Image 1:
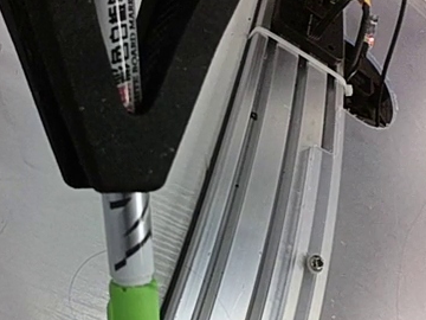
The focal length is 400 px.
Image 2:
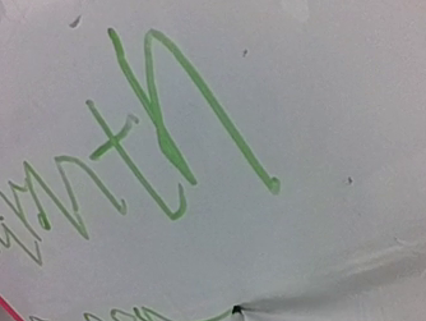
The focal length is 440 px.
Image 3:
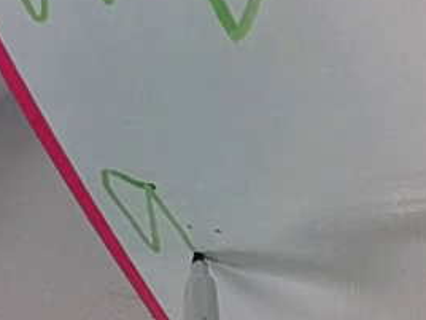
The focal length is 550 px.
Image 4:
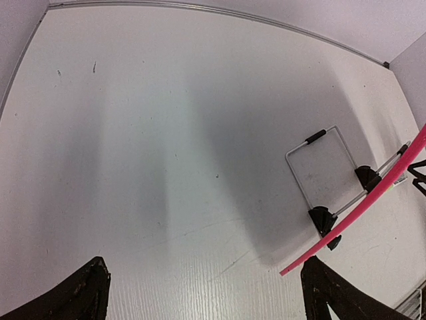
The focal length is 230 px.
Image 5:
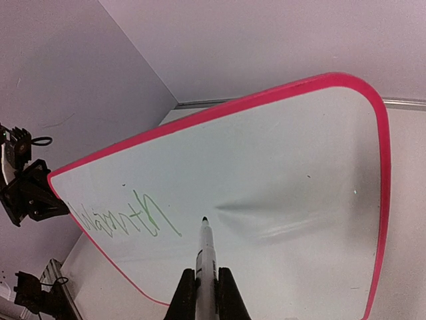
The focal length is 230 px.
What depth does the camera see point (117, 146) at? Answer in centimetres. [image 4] 28.9
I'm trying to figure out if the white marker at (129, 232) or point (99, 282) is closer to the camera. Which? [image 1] white marker at (129, 232)
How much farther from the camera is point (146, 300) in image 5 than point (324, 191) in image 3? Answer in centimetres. 26.2
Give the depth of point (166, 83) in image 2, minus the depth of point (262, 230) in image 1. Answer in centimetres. -11.5
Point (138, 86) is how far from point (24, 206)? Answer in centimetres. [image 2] 8.2
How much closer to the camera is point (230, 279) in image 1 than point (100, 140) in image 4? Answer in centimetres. 7.7
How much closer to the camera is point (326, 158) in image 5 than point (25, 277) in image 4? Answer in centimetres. 8.3
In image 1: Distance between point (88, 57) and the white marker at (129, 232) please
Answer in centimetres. 3.5
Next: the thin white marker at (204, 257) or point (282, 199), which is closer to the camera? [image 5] thin white marker at (204, 257)
